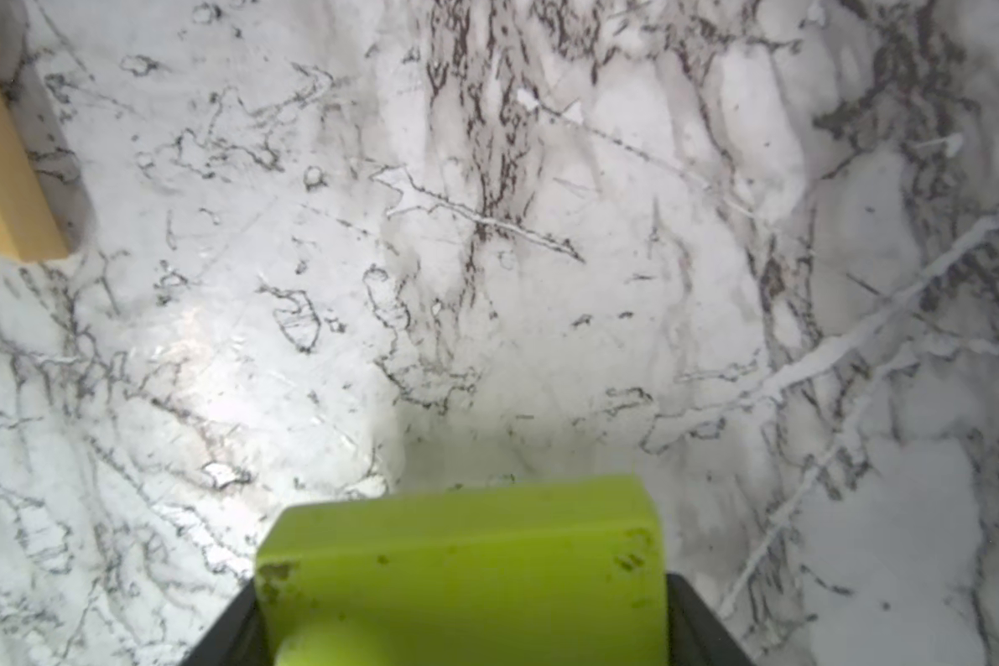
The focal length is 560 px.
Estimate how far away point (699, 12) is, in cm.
11.3
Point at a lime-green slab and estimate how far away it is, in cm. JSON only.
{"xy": [460, 605], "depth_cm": 8.2}
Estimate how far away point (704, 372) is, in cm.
12.0
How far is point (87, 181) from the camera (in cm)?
11.9
